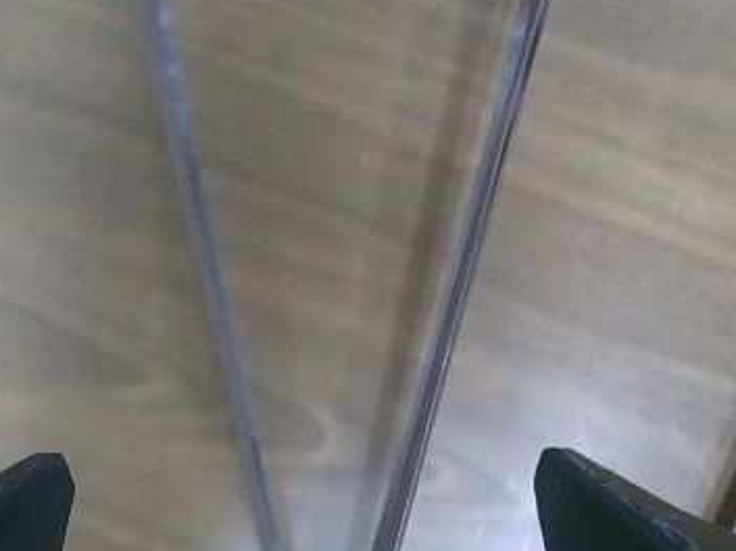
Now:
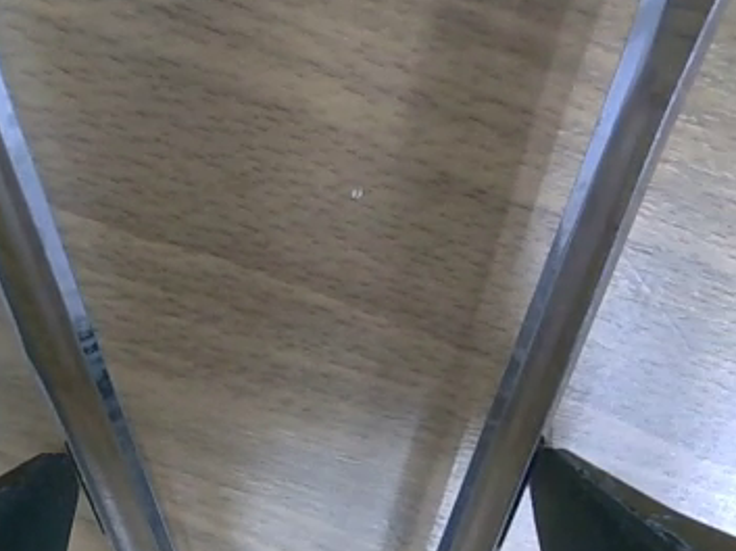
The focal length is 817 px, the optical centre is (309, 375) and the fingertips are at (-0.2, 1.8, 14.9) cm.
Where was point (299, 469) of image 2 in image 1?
[328, 341]
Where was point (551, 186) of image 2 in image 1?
[472, 157]
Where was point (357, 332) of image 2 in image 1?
[362, 245]
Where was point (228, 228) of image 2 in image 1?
[291, 176]
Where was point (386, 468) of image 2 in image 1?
[381, 340]
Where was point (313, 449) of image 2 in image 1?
[337, 328]
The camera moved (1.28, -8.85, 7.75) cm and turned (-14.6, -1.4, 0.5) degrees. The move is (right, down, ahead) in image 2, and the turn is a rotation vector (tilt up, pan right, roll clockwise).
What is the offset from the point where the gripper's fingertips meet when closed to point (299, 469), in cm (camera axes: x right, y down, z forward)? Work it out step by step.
Same point in image 1: (328, 341)
Lens distortion: small
Without the rotation = (328, 341) rotated by (14.6, 1.4, -0.5) degrees = (348, 125)
Parallax in y = 125 − 469 = -344 px
Pixels from centre = 125 − 375 = -250 px
Depth = (focal length × move down − pixels from centre × move ahead) ÷ parallax = (817 × (-8.85) − (-250) × 7.75) ÷ (-344) = (-7230.45 − (-1937.5)) ÷ (-344) = -5292.95 ÷ (-344) = 15.4 cm
Right of the camera = (x − centre x) × depth ÷ focal length = (299 − 309) × 15.4 ÷ 817 = -0.2 cm
Down from the camera = (y − centre y) × depth ÷ focal length = (469 − 375) × 15.4 ÷ 817 = 1.8 cm
Offset = (right, down, depth) − fingertips = (-0.2, 1.8, 15.4) − (-0.2, 1.8, 14.9) = (0.0, 0.0, 0.5) cm
Would the fingertips close on that exact spot? yes
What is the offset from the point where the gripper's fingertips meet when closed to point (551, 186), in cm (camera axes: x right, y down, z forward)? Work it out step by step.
Same point in image 1: (472, 157)
Lens distortion: small
Without the rotation = (472, 157) rotated by (14.6, 1.4, -0.5) degrees = (509, -92)
Parallax in y = -92 − 186 = -278 px
Pixels from centre = -92 − 375 = -467 px
Depth = (focal length × move down − pixels from centre × move ahead) ÷ parallax = (817 × (-8.85) − (-467) × 7.75) ÷ (-278) = (-7230.45 − (-3619.25)) ÷ (-278) = -3611.2 ÷ (-278) = 13.0 cm
Right of the camera = (x − centre x) × depth ÷ focal length = (551 − 309) × 13.0 ÷ 817 = 3.9 cm
Down from the camera = (y − centre y) × depth ÷ focal length = (186 − 375) × 13.0 ÷ 817 = -3.0 cm
Offset = (right, down, depth) − fingertips = (3.9, -3.0, 13.0) − (-0.2, 1.8, 14.9) = (4.1, -4.8, -1.9) cm
Would the fingertips close on that exact spot? no
